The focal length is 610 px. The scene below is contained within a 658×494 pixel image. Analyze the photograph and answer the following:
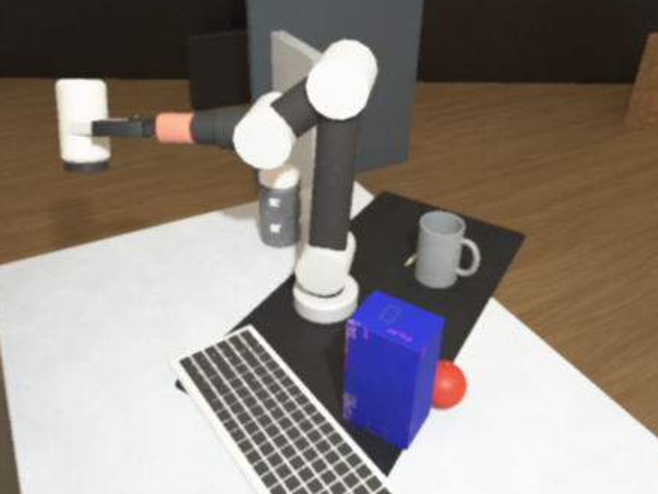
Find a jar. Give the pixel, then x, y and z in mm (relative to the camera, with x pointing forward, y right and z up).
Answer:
[82,109], at (872, -350, 197)

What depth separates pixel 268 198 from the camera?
107.5 cm

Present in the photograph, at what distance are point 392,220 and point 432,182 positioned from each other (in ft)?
5.054

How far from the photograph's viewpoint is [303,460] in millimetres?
753

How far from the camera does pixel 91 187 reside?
8.588 ft

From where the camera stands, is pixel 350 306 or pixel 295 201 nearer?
pixel 350 306

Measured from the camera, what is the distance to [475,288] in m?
1.048

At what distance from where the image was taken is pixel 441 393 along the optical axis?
0.802 m

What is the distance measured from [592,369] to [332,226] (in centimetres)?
125.6

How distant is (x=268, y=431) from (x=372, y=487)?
14.9cm

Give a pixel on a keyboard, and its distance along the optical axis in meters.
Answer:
(301,458), 0.755 meters

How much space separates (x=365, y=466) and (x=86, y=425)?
362mm

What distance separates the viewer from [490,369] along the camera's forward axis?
0.896 meters

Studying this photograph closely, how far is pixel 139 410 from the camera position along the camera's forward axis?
0.836 meters

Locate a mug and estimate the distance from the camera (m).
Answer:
(441, 250), 1.003 m

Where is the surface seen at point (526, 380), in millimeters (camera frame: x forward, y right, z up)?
(880, 287, -193)

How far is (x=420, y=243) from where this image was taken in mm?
1025

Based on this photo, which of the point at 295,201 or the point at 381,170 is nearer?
the point at 295,201

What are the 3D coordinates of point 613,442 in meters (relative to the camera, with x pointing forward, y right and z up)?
(0.794, 0.374, -0.255)
